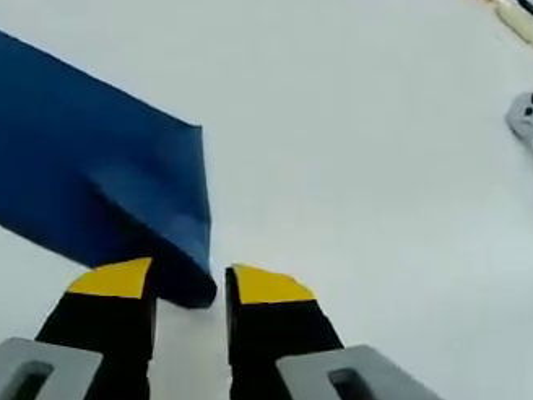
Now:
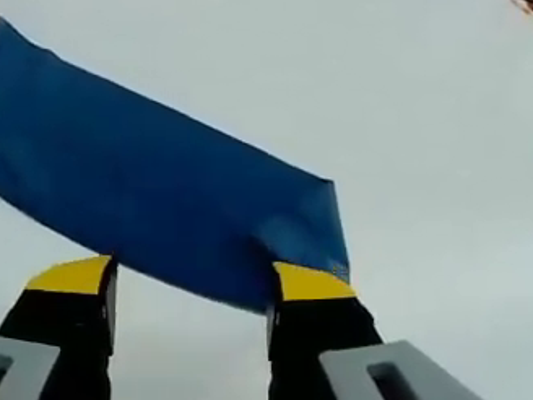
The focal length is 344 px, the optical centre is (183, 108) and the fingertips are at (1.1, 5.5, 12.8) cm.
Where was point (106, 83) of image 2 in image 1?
out of view
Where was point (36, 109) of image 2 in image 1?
out of view
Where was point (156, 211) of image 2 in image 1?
[8, 154]
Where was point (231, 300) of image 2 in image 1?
[63, 250]
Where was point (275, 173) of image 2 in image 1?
[135, 117]
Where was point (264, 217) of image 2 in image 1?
[110, 163]
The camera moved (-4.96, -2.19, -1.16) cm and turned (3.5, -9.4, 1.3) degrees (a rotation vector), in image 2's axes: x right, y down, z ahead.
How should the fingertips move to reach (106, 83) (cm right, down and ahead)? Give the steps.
In image 1: out of view, so can't triangulate
Estimated depth ≈ 27.9 cm
Right of the camera ≈ -6.4 cm
Down from the camera ≈ -2.0 cm
From the fingertips = (right, down, depth) − fingertips = (-6.4, -2.0, 27.9) − (1.1, 5.5, 12.8) = (-7.5, -7.5, 15.1) cm
If I closed now, would that point be between the fingertips? no
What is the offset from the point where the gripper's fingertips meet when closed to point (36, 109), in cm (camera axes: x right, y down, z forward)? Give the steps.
In image 1: out of view, so can't triangulate
Estimated depth ≈ 25.4 cm
Right of the camera ≈ -11.6 cm
Down from the camera ≈ 0.1 cm
From the fingertips = (right, down, depth) − fingertips = (-11.6, 0.1, 25.4) − (1.1, 5.5, 12.8) = (-12.7, -5.4, 12.6) cm
If I closed now, would that point be between the fingertips? no
